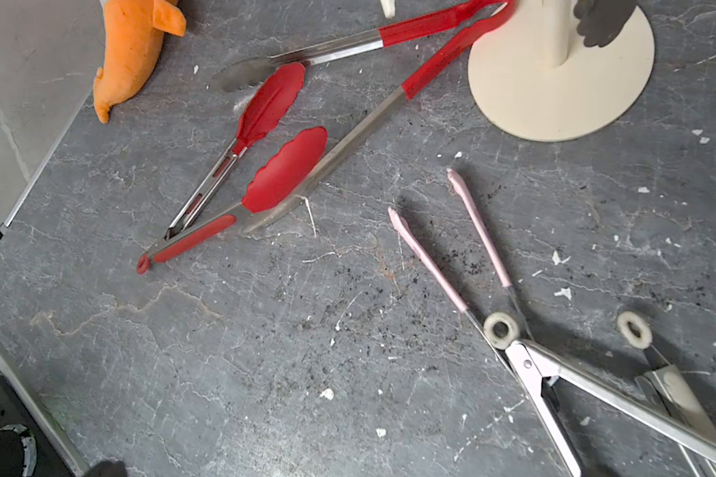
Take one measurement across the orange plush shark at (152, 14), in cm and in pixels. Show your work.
Real size ≈ 8.4 cm
Edge pixels: (104, 15), (182, 14)
Size in the image = √((182 - 104)² + (15 - 14)²) = 78 px
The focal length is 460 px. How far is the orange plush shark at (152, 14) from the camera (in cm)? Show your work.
Distance = focal length · real size / size in the image = 460 · 8.4 / 78 = 49.5 cm
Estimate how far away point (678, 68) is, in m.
0.345
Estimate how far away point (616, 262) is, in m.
0.325
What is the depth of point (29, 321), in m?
0.523
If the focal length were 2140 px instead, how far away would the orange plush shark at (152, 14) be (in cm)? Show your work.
Distance = focal length · real size / size in the image = 2140 · 8.4 / 78 = 230.5 cm
